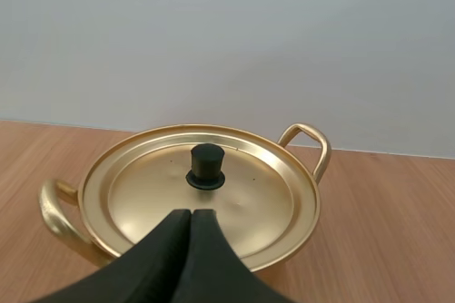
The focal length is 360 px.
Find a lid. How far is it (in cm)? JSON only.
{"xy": [232, 171], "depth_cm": 26.5}
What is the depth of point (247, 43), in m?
0.386
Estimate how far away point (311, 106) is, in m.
0.424
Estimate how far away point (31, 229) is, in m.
0.291
